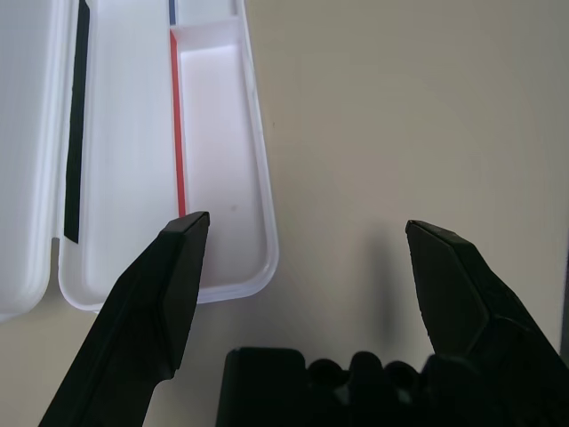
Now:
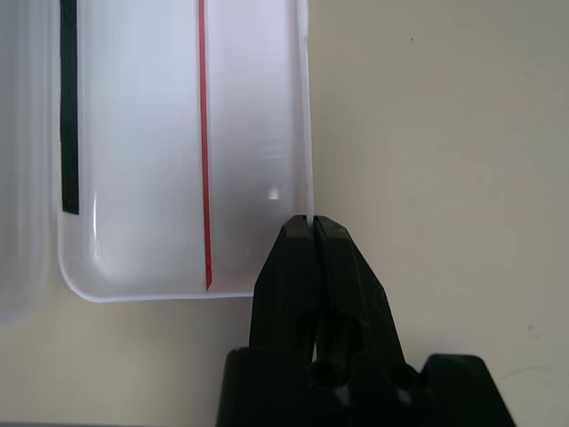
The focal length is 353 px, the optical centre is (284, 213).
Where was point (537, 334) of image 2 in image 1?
hidden
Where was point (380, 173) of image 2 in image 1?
[348, 199]
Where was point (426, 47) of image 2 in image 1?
[395, 107]
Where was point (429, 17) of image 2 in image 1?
[400, 86]
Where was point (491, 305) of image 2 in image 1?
hidden
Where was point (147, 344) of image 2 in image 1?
hidden
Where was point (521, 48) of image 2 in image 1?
[471, 117]
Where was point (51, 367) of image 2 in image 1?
[21, 339]
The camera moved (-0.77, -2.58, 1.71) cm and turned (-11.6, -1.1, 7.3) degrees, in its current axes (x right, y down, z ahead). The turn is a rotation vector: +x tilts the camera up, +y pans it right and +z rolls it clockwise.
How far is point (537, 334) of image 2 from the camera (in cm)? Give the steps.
Same point in image 1: hidden, so can't triangulate
Depth ~ 12.2 cm
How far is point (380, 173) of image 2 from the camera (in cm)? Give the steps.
Same point in image 1: (348, 199)
Lens distortion: small
Corrected for the turn = (348, 199) rotated by (11.6, 1.1, -7.3) degrees = (350, 117)
Parallax in y = 117 - 173 = -56 px
Pixels from centre = 117 - 213 = -96 px
Depth = (focal length * move down - pixels from centre * move ahead) / parallax = (353 * (-2.58) - (-96) * 1.71) / (-56) = (-910.74 - (-164.16)) / (-56) = -746.58 / (-56) = 13.3 cm
